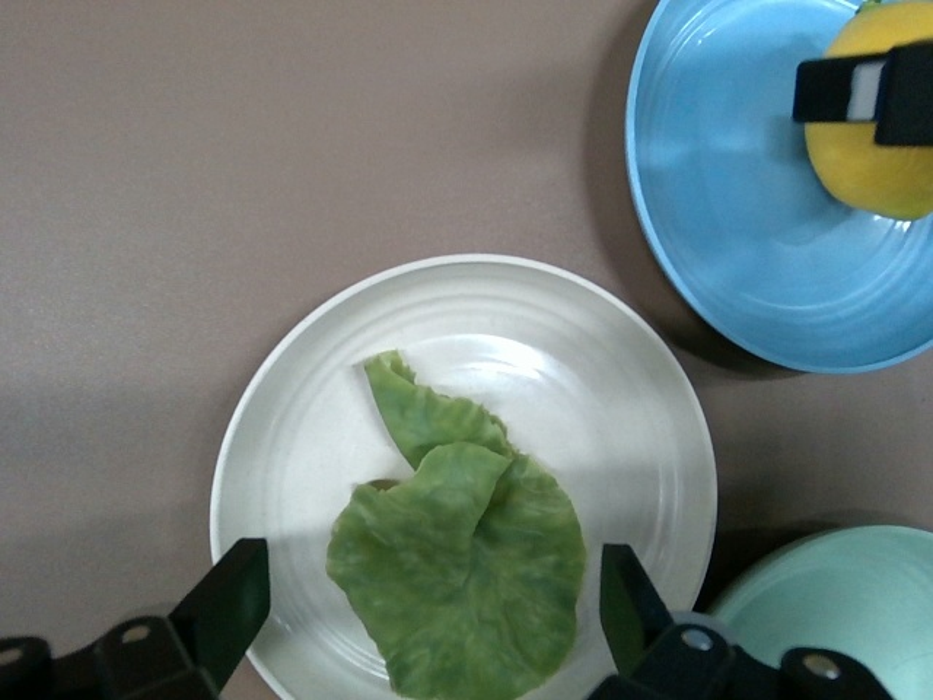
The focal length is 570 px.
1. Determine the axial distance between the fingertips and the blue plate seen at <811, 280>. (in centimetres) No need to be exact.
10
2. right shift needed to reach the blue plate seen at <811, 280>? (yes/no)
Yes
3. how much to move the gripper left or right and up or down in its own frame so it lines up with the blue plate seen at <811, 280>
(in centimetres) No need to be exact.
right: 17, up: 9
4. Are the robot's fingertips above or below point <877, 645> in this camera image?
Above
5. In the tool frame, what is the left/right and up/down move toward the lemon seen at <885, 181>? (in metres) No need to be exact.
right: 0.18, up: 0.13
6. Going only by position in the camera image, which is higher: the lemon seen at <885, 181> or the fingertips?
The lemon seen at <885, 181>
